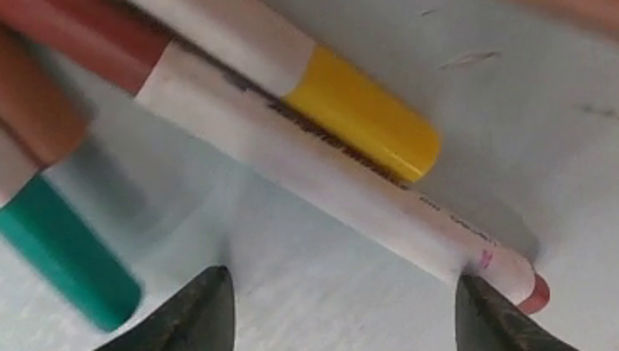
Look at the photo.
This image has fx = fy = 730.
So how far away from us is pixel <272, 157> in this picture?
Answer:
13.4 cm
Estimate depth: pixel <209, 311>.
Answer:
12.5 cm
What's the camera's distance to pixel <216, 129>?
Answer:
13.0 cm
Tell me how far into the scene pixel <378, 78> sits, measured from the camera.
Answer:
14.0 cm
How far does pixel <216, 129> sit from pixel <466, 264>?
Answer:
5.8 cm
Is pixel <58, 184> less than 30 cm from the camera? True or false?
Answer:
True
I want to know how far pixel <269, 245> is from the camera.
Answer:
15.1 cm
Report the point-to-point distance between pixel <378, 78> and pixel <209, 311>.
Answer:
5.4 cm
